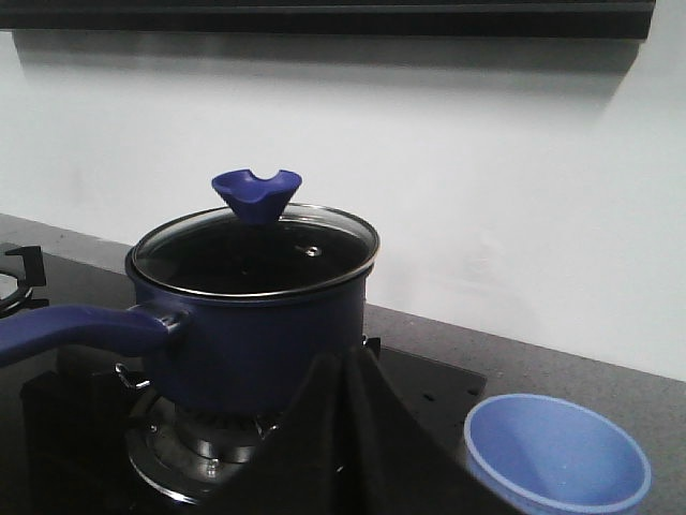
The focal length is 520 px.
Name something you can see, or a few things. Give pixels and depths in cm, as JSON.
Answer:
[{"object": "pale blue cup", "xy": [557, 467], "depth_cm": 30.4}]

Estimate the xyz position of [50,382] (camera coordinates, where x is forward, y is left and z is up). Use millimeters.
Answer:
(463, 259, -119)

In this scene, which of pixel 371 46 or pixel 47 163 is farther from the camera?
pixel 47 163

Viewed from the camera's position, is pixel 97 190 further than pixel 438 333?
Yes

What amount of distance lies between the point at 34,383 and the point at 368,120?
0.411m

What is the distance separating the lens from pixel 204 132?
68.9cm

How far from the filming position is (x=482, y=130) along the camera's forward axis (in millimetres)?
533

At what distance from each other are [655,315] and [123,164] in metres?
0.700

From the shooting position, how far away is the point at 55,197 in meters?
0.860

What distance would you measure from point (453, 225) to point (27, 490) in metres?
0.439

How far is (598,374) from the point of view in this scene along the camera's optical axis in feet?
1.689

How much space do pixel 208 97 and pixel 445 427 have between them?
487 mm

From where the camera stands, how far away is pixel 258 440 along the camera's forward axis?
0.345 meters

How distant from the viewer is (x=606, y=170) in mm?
499

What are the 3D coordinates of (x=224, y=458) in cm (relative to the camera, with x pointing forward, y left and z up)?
(35.5, 8.2, -14.3)

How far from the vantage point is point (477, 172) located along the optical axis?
1.793 feet

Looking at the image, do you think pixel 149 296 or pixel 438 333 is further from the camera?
pixel 438 333

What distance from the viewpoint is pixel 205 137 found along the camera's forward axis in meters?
0.691
